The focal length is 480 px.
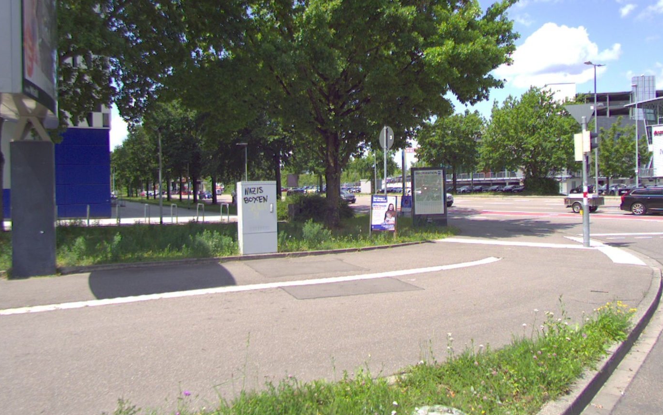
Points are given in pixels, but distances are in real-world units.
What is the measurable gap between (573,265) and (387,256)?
11.3 ft

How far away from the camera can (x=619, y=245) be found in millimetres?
13528

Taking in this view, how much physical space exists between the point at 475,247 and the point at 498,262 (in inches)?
102

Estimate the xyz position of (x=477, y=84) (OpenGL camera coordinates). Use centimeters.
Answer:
(522, 426, -1706)

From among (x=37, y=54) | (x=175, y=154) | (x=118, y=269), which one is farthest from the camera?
(x=175, y=154)

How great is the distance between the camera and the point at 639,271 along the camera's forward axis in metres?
8.32

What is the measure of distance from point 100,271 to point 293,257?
3.59 metres

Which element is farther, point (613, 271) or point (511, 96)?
point (511, 96)

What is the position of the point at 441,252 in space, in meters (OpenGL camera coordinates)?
(2.41, -0.95, -10.65)

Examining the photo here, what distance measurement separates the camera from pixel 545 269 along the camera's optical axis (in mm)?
8494

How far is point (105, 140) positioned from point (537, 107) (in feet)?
170

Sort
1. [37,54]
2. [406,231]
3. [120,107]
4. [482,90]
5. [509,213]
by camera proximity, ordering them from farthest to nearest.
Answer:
1. [509,213]
2. [482,90]
3. [406,231]
4. [120,107]
5. [37,54]

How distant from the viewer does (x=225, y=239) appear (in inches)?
456

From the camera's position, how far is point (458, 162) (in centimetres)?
6616

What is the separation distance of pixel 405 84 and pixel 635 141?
39.3 m

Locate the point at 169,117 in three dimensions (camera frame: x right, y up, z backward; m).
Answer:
(-17.82, 9.56, -51.66)

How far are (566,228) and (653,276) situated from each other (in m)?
12.1

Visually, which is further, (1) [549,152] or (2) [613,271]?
(1) [549,152]

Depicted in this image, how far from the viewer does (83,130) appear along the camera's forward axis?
25.3 meters

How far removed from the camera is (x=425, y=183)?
19411 millimetres

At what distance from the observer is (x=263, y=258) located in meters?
9.51

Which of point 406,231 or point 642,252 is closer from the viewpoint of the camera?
point 642,252

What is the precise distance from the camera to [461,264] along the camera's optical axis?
29.5ft
